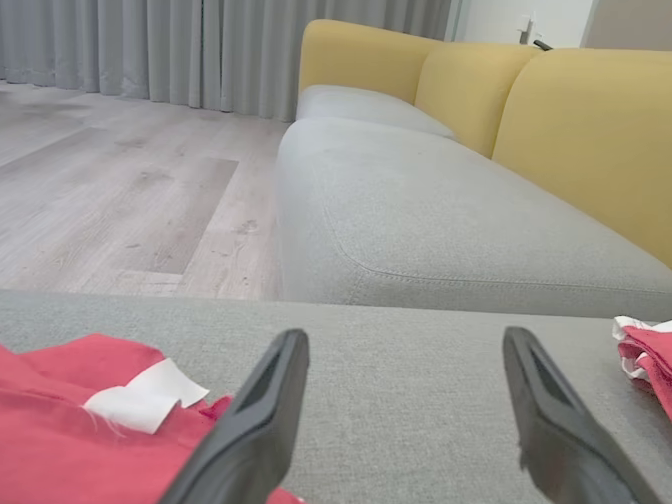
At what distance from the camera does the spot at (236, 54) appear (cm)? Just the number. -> 344.1
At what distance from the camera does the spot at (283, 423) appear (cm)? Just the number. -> 8.2
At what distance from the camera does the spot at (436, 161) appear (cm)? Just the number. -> 105.7
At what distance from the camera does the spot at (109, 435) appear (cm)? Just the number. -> 17.1
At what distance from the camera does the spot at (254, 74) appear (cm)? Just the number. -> 349.3
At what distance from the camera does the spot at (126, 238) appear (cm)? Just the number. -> 137.8
